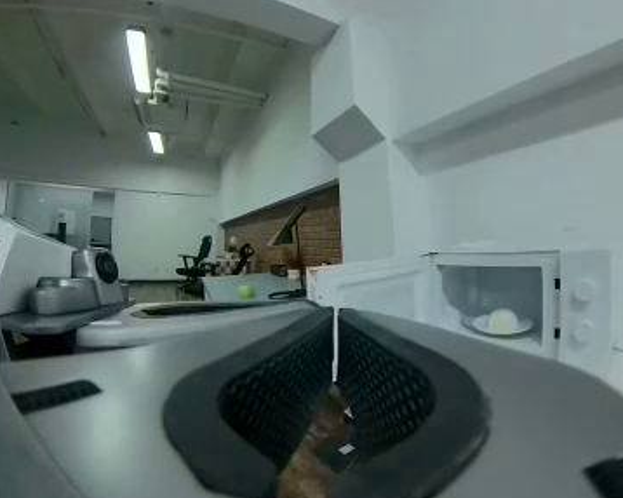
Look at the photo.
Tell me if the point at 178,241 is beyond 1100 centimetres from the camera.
no
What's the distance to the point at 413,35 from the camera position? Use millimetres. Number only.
818
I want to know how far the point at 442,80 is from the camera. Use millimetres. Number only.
744
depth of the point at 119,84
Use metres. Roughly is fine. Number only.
3.11
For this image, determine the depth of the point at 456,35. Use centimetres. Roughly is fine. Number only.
65
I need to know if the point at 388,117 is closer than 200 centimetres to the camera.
yes
